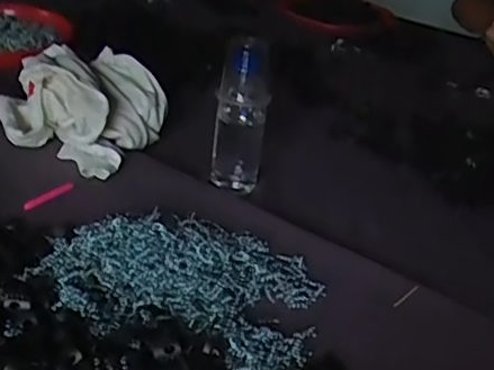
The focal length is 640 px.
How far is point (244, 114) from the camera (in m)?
0.72
